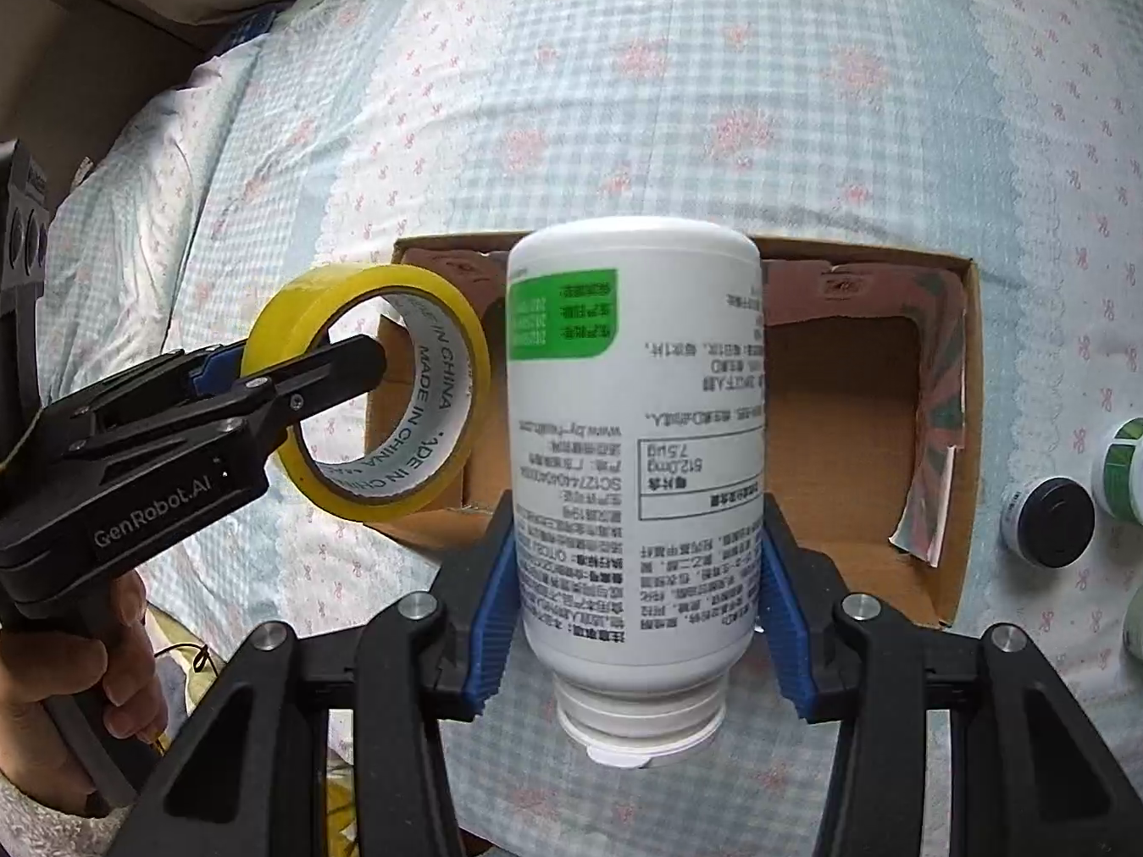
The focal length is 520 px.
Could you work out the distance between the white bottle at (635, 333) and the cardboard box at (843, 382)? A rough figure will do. ~25 centimetres
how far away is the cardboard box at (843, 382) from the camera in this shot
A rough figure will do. ~29 centimetres
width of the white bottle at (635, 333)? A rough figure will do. ~4 centimetres
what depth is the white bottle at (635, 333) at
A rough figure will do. ~8 centimetres
